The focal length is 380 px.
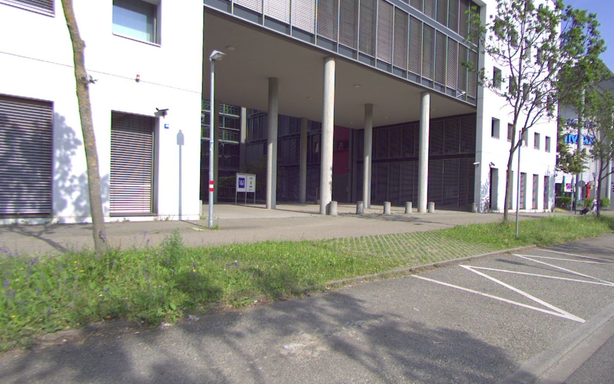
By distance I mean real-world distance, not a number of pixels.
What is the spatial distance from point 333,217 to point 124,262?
11.0 metres

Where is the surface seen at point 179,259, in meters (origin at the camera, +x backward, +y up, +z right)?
(-5.71, -0.97, -1.89)

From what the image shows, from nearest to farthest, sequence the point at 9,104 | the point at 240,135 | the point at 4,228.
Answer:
the point at 4,228, the point at 9,104, the point at 240,135

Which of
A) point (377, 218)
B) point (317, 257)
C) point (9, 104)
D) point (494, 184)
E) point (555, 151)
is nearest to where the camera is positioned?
point (317, 257)

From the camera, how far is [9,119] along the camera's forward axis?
9.78m

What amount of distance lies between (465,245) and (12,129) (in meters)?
12.1

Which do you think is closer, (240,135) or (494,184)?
(494,184)

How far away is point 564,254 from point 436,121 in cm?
2184

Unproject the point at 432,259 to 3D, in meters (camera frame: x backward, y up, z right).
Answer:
(-7.85, -1.36, 2.60)

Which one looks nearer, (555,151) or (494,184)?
(494,184)

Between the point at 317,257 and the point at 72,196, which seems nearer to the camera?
the point at 317,257

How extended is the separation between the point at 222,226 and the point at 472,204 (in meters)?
22.6

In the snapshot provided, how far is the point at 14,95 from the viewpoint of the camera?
9682mm

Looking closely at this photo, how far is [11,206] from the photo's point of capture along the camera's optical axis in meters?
9.85

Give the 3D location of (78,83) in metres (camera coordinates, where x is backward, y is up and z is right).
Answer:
(-4.84, 1.29, -2.83)

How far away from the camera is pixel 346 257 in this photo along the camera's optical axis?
693 centimetres

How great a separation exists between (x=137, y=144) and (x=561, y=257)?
12.4 metres

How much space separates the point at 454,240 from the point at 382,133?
24866mm

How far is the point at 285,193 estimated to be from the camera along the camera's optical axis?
4180 cm

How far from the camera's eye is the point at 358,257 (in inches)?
267

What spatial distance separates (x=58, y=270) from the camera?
4614 mm

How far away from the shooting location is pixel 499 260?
863 cm

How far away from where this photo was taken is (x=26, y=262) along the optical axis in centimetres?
488
